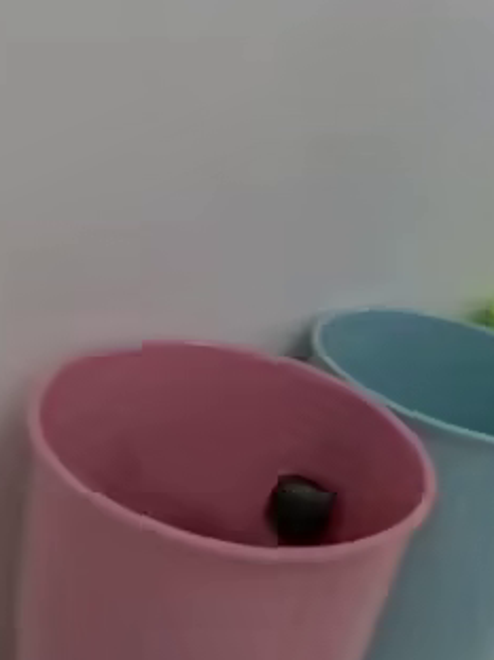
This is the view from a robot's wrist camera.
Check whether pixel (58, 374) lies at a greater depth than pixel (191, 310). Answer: No
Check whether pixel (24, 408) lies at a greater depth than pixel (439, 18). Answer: No
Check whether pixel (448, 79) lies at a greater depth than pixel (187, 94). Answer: Yes
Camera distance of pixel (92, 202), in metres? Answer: 0.364m
